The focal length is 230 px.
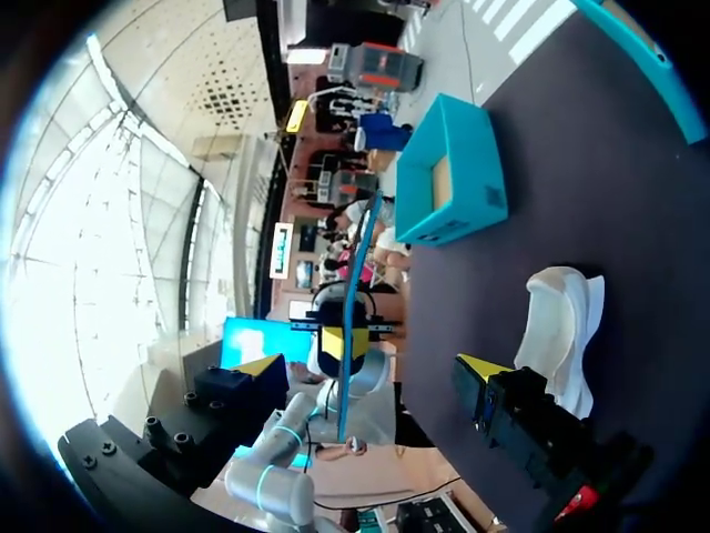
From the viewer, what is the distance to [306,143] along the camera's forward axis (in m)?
5.964

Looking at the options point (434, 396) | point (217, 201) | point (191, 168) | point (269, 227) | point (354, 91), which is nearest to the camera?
point (434, 396)

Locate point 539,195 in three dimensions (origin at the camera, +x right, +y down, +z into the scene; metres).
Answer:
(0.300, -0.137, 0.318)

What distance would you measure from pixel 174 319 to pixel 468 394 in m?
6.195

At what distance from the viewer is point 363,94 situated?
13.039ft

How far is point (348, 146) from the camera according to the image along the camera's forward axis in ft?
18.973

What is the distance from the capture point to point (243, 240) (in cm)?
568.4

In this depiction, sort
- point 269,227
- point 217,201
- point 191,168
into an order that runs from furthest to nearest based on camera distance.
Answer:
point 269,227
point 217,201
point 191,168

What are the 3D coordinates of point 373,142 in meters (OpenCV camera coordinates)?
(0.045, -1.977, 3.154)

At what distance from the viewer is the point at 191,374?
399.0 cm

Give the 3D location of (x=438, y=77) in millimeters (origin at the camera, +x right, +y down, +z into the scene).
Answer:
(901, -2584, 2174)

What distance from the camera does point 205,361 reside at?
4.557m

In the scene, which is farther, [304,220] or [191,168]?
[304,220]

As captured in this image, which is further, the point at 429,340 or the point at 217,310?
the point at 217,310

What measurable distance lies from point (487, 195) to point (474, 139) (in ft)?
0.445

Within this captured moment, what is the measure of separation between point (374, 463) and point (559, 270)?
3.607 m

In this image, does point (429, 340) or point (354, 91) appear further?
point (354, 91)

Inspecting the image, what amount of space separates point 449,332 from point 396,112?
5.039 metres

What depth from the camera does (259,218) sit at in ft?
21.300

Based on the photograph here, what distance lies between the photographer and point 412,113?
3198 mm

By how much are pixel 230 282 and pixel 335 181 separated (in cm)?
384.3

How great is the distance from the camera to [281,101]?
4731 mm

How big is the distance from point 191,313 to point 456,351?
631.0cm
